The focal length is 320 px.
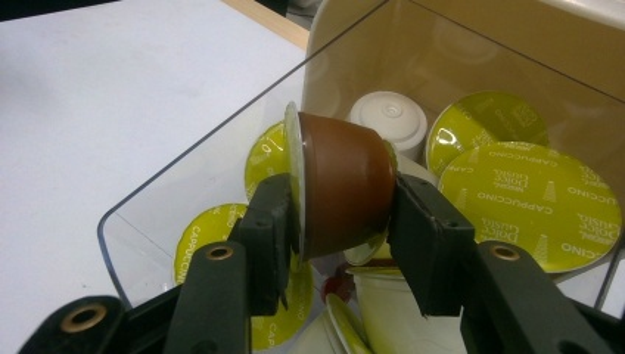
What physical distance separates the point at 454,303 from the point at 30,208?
0.956 ft

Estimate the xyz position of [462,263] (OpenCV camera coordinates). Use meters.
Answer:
(0.034, 0.020, 0.072)

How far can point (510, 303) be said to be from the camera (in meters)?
0.054

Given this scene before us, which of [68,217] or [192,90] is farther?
[192,90]

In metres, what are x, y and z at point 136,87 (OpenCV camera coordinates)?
(-0.189, -0.096, 0.343)

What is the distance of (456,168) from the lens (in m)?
0.118

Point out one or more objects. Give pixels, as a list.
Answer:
- clear drawer [221, 158]

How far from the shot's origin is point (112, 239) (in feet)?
0.765

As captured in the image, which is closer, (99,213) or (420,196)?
(420,196)

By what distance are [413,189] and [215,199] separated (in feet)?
0.702

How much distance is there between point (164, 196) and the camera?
0.866 feet

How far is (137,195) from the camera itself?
0.855ft

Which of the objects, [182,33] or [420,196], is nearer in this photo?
[420,196]

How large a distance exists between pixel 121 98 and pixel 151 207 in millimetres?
145

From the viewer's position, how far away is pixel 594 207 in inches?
3.94

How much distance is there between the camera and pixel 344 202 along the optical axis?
0.087m

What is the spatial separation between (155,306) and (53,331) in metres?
0.016

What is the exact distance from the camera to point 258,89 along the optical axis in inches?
15.01
